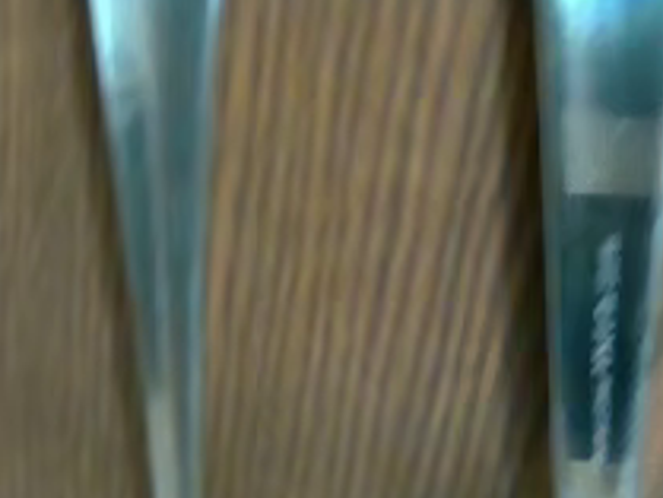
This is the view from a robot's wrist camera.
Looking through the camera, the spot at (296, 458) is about 14.5 centimetres away.
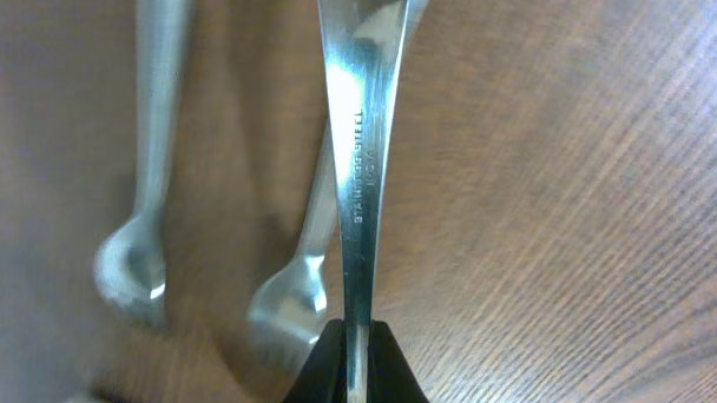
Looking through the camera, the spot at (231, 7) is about 11.6 centimetres away.
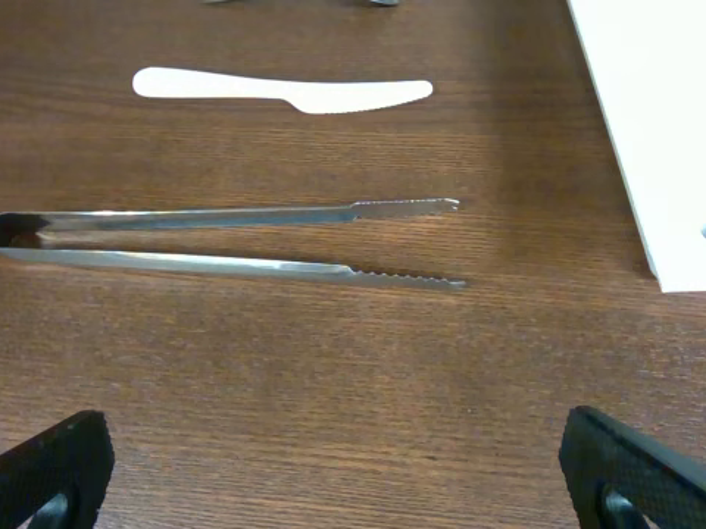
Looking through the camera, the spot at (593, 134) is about 24.1 centimetres away.
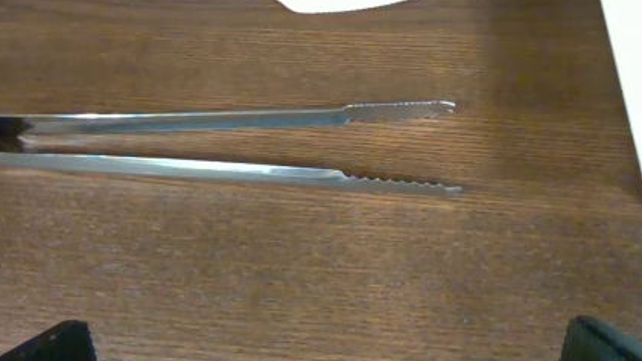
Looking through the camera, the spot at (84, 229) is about 22.2 centimetres away.
